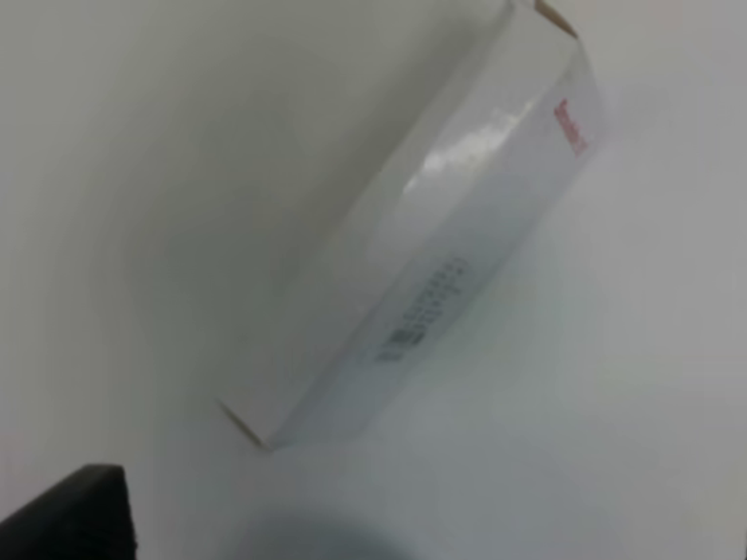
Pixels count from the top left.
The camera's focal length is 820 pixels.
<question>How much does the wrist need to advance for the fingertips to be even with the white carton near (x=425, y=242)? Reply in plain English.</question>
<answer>Close to 12.0cm.</answer>
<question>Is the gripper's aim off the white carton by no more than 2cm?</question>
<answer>Yep.</answer>
